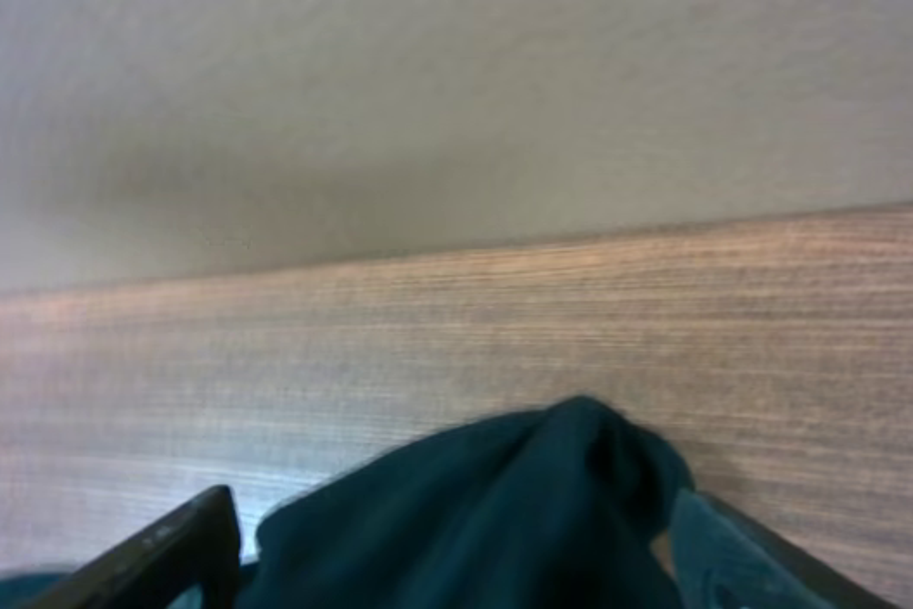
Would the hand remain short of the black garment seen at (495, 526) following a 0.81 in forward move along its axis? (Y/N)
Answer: Y
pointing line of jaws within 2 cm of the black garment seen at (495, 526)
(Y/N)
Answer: N
